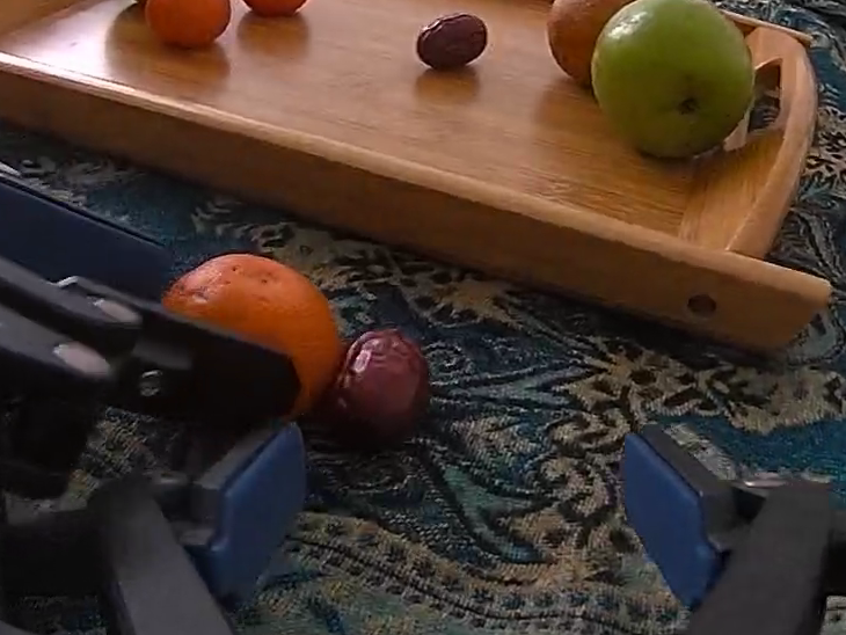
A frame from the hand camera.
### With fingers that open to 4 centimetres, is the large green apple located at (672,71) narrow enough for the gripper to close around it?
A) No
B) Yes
A) No

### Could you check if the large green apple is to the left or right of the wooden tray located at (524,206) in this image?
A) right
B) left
A) right

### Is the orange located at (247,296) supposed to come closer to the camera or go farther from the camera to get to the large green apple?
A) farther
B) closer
A) farther

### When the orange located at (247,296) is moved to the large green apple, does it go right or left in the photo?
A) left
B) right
B) right

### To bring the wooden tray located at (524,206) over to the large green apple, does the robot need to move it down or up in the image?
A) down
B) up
B) up

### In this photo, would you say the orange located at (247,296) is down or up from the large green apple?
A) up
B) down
B) down

